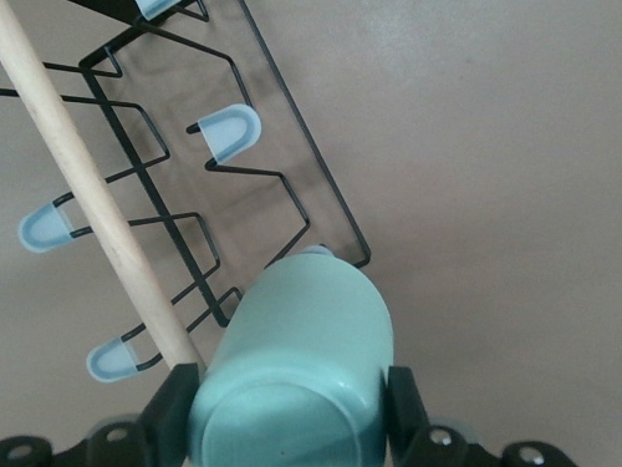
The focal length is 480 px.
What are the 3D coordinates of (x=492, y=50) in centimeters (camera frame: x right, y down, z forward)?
(12.3, -12.4, 31.6)

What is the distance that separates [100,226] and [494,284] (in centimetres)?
27.3

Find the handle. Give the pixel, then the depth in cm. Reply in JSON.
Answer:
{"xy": [65, 150], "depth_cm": 19.3}

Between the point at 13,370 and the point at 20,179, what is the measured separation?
175mm

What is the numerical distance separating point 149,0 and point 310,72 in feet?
0.517

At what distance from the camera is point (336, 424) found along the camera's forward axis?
12.8cm

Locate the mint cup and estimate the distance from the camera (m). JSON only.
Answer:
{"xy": [301, 386], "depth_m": 0.127}

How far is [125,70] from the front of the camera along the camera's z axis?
364mm

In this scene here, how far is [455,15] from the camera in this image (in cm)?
31.5

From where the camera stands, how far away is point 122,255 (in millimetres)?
199

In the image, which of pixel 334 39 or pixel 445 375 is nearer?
pixel 334 39

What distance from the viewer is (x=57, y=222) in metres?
0.232

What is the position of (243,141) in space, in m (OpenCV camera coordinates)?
(-0.029, -0.040, 0.207)

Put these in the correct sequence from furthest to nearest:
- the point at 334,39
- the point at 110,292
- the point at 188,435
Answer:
the point at 110,292 → the point at 334,39 → the point at 188,435

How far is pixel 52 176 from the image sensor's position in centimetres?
39.4

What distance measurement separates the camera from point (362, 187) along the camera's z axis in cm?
35.3

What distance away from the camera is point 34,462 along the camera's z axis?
10.7cm

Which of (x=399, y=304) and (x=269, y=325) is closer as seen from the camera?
(x=269, y=325)

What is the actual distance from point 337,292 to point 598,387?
29.1 cm
